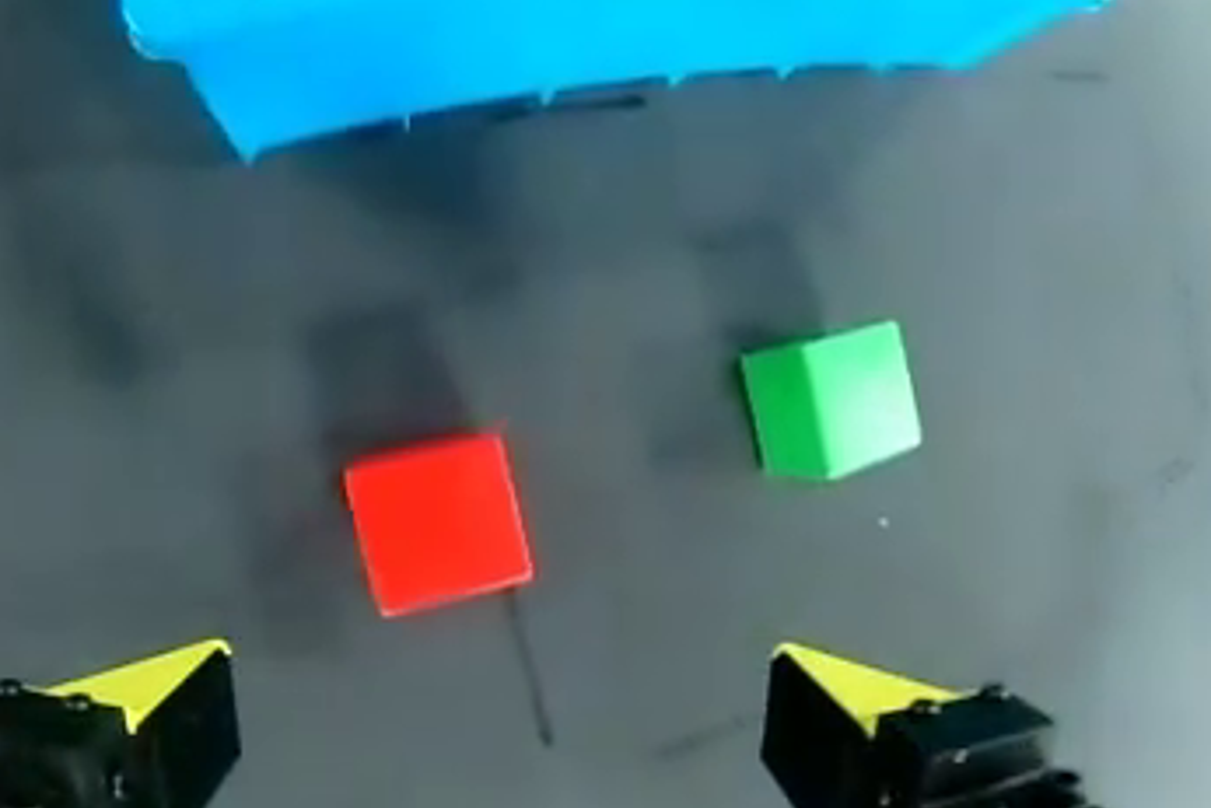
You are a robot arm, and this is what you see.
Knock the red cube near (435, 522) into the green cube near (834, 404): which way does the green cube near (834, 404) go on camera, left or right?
Right
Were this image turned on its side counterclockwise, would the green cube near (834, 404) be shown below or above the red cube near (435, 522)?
Above
